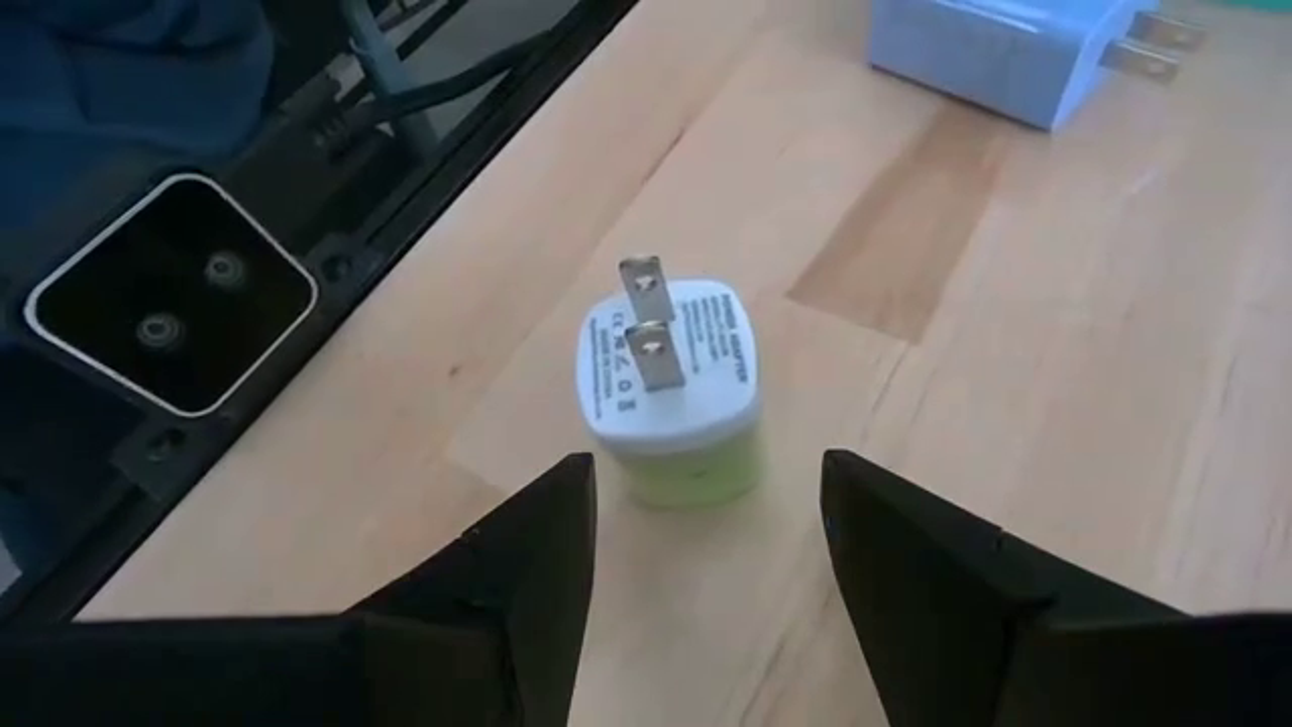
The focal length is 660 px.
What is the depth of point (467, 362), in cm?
16.1
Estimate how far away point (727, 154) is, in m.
0.182
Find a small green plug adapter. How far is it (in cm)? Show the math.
Position in the image: (673, 396)
Opposite edges: (576, 381), (758, 381)
Span in the image = 758 - 576 = 182 px
Physical span: about 3.1 cm
Distance from the camera = focal length * physical span / span in the image = 660 * 3.1 / 182 = 11.2 cm
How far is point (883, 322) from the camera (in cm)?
14.6
